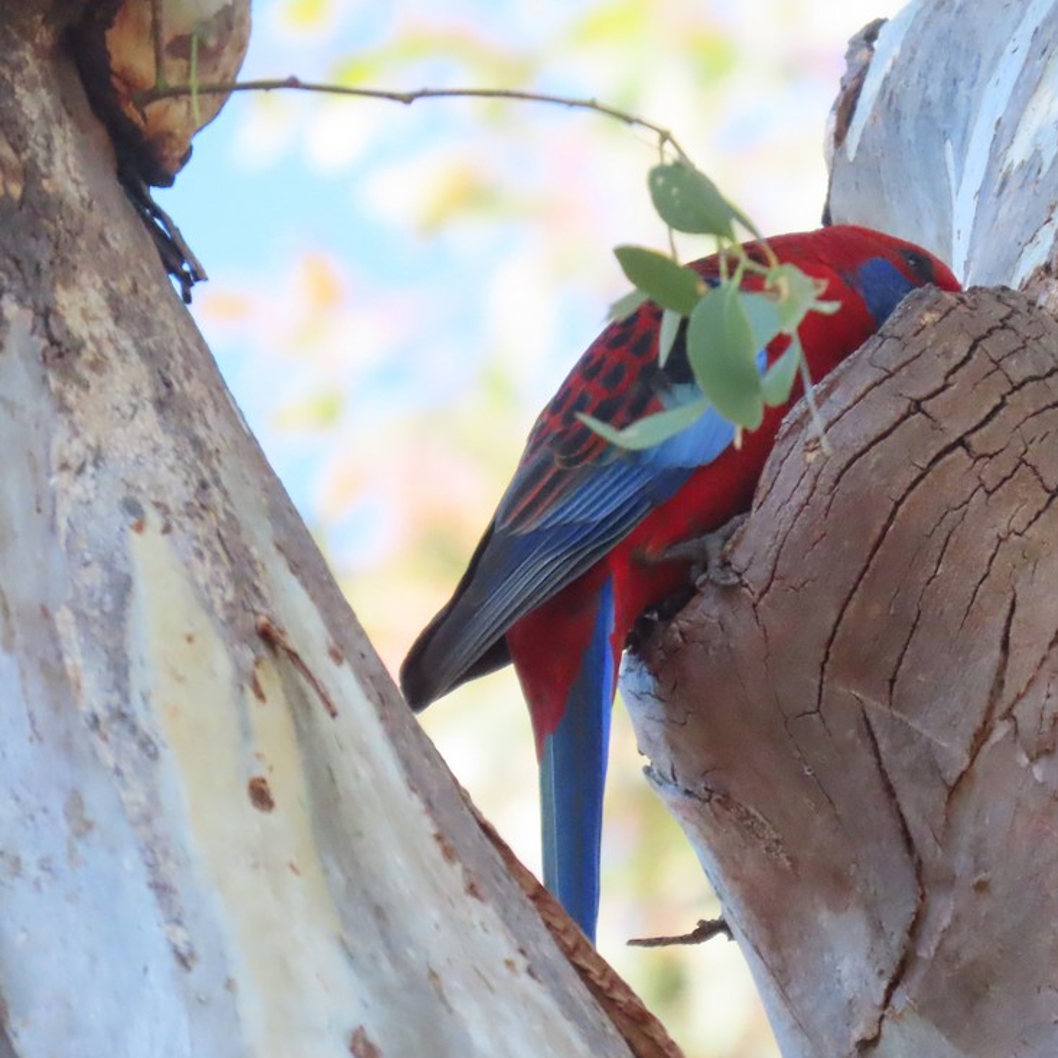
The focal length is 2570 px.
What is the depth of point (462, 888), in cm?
85.2
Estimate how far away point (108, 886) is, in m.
0.799
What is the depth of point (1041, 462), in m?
1.008
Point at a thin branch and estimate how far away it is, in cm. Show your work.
Location: (425, 94)
Endpoints: (139, 94), (684, 150)
Size in pixels = √((684 − 139)² + (150 − 94)²) = 548 px
Actual size ≈ 19.5 cm
Depth = focal length × actual size ÷ size in pixels = 2570 × 19.5 ÷ 548 = 91.5 cm
